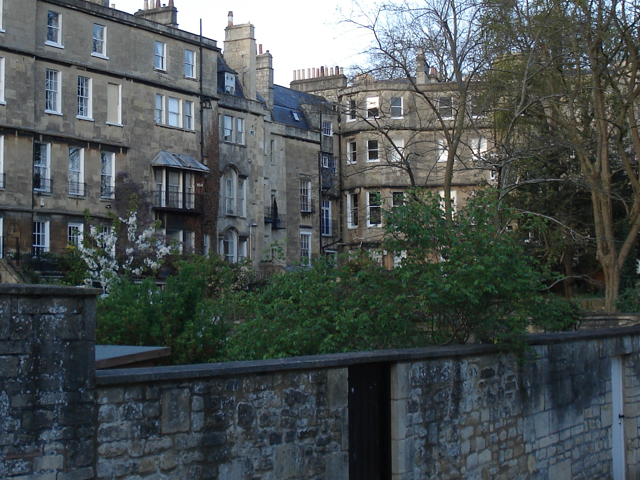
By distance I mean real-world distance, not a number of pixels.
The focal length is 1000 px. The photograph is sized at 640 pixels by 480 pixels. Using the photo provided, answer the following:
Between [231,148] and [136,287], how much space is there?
966 inches

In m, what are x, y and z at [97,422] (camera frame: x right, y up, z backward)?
(-1.70, -1.39, -7.64)

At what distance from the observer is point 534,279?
493 inches

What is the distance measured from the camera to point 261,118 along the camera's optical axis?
44.7 metres

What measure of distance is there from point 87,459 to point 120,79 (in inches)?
1221

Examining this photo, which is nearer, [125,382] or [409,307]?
[125,382]

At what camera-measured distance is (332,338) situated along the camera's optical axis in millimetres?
12372

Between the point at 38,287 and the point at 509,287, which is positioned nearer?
the point at 38,287

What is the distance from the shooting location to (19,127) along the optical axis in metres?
32.8

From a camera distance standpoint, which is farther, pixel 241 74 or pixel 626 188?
pixel 241 74

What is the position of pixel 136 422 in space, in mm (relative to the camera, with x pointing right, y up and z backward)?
(-1453, -1439, -7943)

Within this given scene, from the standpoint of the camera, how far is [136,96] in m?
37.7

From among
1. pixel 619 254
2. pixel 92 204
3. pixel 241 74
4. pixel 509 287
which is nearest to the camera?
pixel 509 287

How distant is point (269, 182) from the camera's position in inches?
1809

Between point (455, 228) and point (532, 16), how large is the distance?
11.9m

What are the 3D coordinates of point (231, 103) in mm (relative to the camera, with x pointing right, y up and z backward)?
(-3813, 5888, -42615)

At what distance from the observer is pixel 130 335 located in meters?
17.4

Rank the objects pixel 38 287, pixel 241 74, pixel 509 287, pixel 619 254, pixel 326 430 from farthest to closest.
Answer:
pixel 241 74
pixel 619 254
pixel 509 287
pixel 326 430
pixel 38 287

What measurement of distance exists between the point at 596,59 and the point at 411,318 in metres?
14.5

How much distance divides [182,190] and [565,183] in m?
14.6

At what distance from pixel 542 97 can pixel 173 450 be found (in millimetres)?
14284

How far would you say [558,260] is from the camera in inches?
1366

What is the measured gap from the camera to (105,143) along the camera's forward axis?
119 feet
